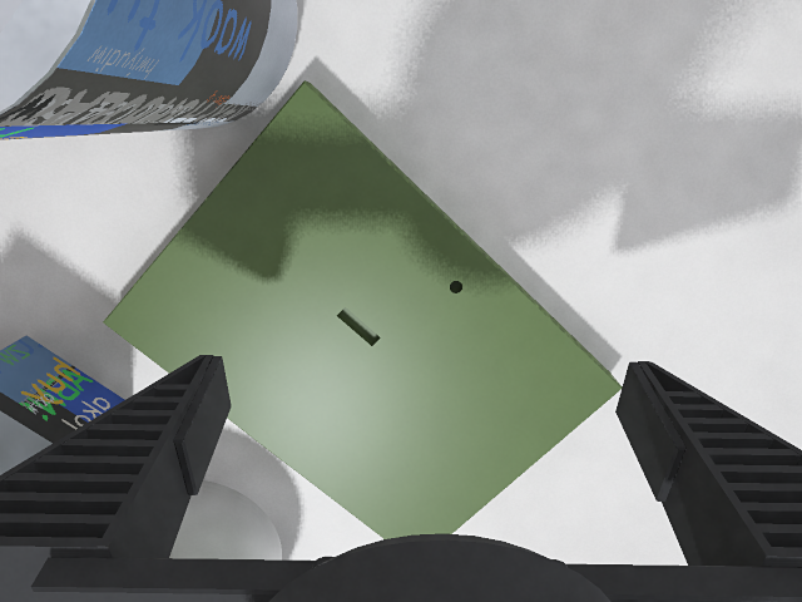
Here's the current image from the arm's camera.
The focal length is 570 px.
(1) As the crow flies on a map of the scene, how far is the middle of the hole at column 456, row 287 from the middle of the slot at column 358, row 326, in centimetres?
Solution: Around 3.5 cm.
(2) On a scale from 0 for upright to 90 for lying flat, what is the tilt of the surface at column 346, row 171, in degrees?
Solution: Around 90°.
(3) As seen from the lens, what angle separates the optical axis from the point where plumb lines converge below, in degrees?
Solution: Around 18°.
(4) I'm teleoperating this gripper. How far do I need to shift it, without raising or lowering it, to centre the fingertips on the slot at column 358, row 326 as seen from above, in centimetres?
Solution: Around 2.0 cm.
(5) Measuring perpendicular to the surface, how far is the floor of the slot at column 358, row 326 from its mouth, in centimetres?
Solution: Around 0.4 cm.
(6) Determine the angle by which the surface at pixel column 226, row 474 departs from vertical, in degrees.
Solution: Around 90°.
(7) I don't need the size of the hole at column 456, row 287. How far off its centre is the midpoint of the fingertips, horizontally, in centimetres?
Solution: Around 1.8 cm.
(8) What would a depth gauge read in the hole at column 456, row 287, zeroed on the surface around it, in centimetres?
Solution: Around 0.5 cm.
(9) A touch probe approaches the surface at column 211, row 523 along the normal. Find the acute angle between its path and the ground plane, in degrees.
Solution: Around 3°.
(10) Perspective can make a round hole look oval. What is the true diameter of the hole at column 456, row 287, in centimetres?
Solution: Around 0.4 cm.
